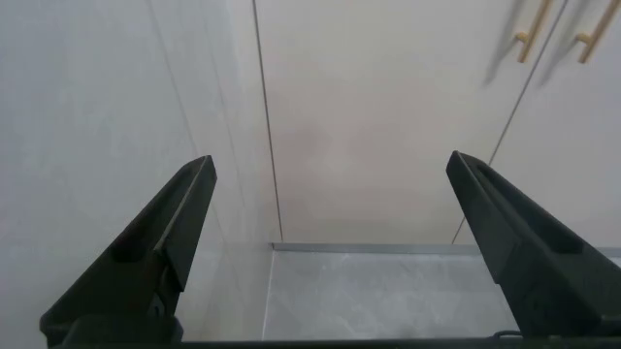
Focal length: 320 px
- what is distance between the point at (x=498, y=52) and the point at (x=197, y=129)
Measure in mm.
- Approximately 422mm.
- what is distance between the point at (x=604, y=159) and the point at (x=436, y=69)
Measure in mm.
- Approximately 409mm.
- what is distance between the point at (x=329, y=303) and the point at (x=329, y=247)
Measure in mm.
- Approximately 140mm.
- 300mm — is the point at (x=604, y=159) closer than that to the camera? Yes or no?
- No.
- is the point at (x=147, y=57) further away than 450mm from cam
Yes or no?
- No.
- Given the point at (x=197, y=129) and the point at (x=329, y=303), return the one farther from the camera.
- The point at (x=329, y=303).
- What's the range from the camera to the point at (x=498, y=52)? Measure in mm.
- Approximately 443mm.
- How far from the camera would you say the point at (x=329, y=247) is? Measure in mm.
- Approximately 820mm.
